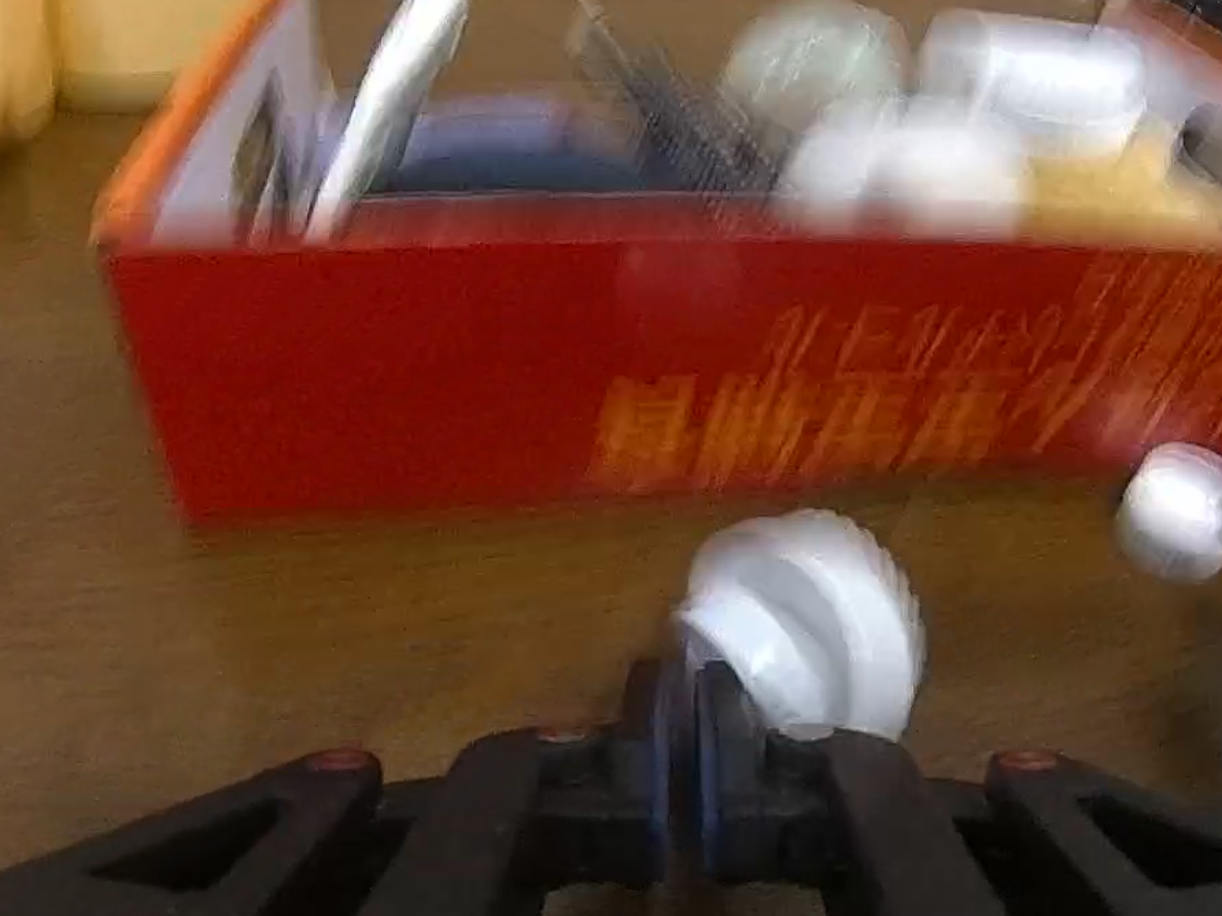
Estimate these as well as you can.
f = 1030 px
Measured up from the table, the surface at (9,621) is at 0.0 centimeters.
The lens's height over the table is 14.6 centimeters.
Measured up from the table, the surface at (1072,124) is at 6.2 centimeters.
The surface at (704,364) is 4.2 centimeters above the table.
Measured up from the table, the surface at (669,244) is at 6.7 centimeters.
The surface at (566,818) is 5.9 centimeters above the table.
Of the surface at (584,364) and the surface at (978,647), the surface at (978,647) is lower.
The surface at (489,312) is 5.5 centimeters above the table.
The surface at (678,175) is 6.2 centimeters above the table.
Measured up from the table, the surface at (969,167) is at 4.7 centimeters.
